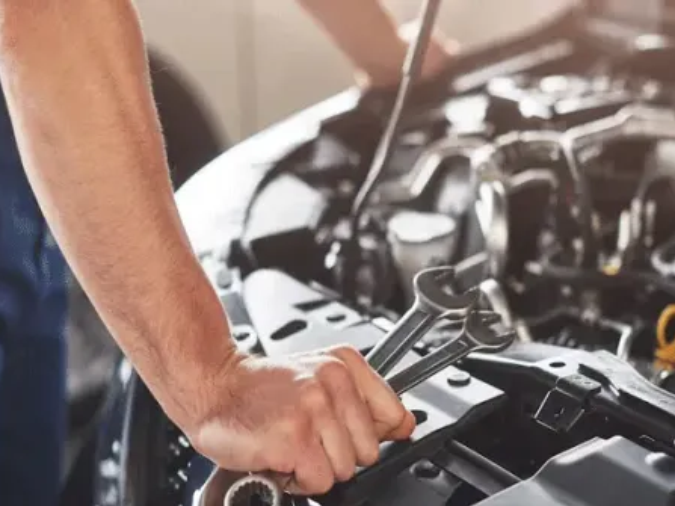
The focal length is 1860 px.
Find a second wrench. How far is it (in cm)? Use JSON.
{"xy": [455, 349], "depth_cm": 115.0}
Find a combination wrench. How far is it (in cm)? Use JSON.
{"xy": [384, 355], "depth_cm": 116.3}
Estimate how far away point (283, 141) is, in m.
1.588
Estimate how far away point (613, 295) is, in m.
1.391
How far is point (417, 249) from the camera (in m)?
1.417
